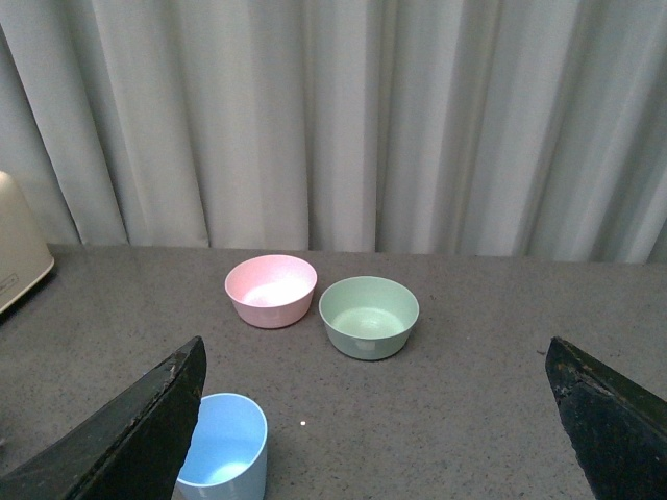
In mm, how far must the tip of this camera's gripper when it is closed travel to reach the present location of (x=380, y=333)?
423

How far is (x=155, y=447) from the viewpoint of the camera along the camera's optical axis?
0.252ft

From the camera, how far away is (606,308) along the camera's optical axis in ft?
1.838

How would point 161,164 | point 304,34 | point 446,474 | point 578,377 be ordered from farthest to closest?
point 161,164
point 304,34
point 446,474
point 578,377

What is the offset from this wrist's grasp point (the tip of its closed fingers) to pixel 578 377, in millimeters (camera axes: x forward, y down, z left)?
(-13, 3, -44)

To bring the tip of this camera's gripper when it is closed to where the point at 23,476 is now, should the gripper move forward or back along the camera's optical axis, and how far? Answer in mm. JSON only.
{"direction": "back", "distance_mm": 41}

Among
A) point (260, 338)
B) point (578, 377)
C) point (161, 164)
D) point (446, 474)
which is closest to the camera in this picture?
point (578, 377)

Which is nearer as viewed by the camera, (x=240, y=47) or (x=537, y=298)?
(x=240, y=47)

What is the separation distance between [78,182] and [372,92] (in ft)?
1.558

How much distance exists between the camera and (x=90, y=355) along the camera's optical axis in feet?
1.601

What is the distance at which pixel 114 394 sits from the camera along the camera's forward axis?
43.8cm

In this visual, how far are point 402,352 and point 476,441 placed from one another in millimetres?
129

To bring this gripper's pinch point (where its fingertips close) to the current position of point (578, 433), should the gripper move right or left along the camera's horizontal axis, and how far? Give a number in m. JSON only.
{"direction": "right", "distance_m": 0.044}

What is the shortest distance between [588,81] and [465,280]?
0.329 meters

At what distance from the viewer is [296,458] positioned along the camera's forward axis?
1.223 feet

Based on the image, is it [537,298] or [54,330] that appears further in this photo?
[537,298]

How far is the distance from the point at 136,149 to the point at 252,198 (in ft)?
0.599

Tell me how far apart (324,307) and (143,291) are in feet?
0.918

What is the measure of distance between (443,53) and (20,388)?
64.5cm

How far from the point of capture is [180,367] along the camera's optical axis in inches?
3.34

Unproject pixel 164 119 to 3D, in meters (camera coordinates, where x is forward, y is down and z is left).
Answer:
(0.586, -0.193, 0.241)

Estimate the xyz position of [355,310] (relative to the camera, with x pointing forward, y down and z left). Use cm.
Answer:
(54.2, 7.3, -2.8)

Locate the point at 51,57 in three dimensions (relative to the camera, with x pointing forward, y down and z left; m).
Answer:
(0.545, -0.262, 0.375)

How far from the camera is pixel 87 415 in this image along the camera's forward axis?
0.415 m

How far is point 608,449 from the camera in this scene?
0.261 ft

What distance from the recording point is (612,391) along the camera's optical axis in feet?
0.257

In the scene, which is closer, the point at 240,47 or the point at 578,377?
the point at 578,377
